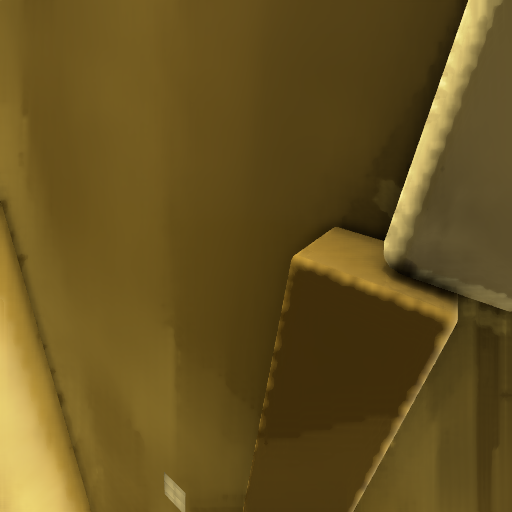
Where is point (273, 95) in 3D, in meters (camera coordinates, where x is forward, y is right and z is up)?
(0.149, 0.009, 0.084)

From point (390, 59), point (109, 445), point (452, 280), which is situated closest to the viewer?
point (452, 280)

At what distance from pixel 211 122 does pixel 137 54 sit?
0.076 meters

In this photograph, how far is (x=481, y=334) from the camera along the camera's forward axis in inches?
5.16

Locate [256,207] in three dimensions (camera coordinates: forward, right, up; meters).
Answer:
(0.177, 0.000, 0.030)

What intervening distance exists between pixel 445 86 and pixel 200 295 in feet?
0.659

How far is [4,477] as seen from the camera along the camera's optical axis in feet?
1.928

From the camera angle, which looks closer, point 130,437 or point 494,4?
point 494,4

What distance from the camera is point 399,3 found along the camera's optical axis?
0.110m

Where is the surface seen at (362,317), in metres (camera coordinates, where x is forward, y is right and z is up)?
(0.106, 0.040, -0.023)

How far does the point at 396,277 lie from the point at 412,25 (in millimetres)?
97

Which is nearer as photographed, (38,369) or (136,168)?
(136,168)

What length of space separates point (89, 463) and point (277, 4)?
2.942 feet

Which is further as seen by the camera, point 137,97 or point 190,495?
point 190,495

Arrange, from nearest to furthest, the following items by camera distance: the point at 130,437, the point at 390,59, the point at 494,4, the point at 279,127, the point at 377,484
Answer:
the point at 494,4 → the point at 390,59 → the point at 279,127 → the point at 377,484 → the point at 130,437

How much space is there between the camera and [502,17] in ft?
0.231

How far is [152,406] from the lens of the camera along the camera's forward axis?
1.187 ft

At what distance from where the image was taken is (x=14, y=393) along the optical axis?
1.792 feet

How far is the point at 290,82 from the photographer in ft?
0.466

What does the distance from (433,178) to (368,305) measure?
47 mm

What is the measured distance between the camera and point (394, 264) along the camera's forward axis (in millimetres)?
106

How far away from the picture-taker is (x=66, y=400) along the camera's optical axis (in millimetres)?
596

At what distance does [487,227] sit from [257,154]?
0.117m
